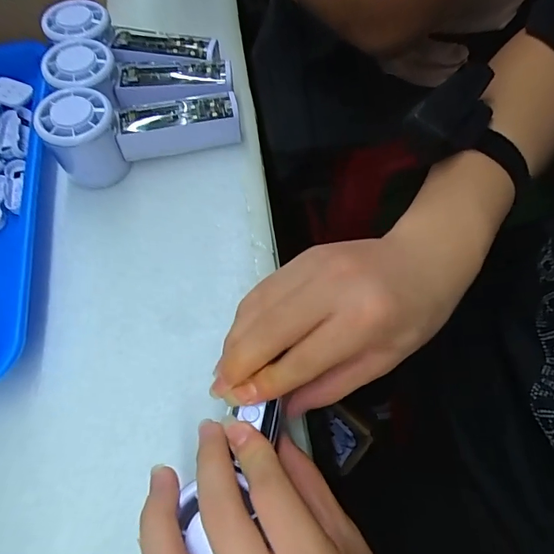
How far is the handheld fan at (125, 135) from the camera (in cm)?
33.7
